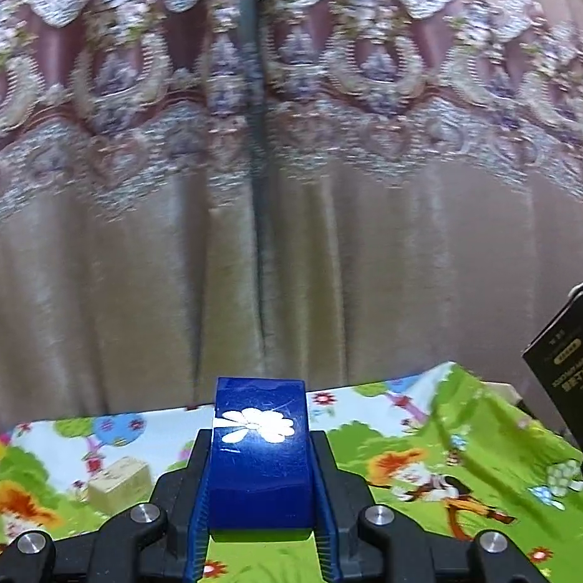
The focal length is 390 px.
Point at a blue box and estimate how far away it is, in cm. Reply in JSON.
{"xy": [260, 487], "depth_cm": 9.5}
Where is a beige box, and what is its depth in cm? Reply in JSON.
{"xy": [125, 484], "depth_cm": 51.3}
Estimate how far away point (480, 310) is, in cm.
75.0
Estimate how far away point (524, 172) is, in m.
0.632
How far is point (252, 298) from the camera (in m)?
0.677
